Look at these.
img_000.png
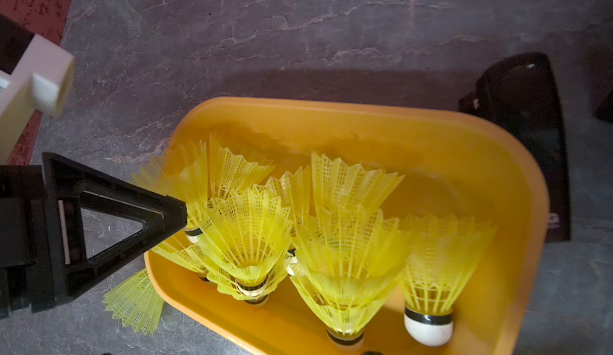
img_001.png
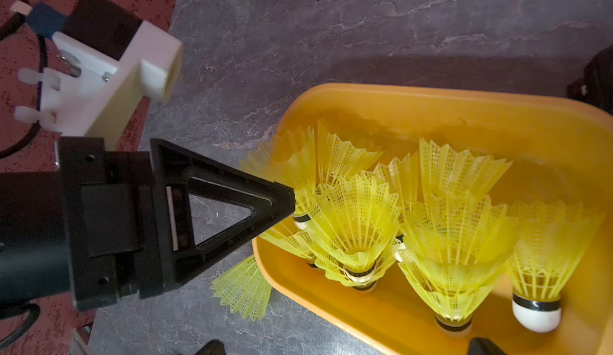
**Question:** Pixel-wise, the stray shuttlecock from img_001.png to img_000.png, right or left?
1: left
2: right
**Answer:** 1

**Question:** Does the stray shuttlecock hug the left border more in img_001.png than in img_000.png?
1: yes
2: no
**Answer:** 2

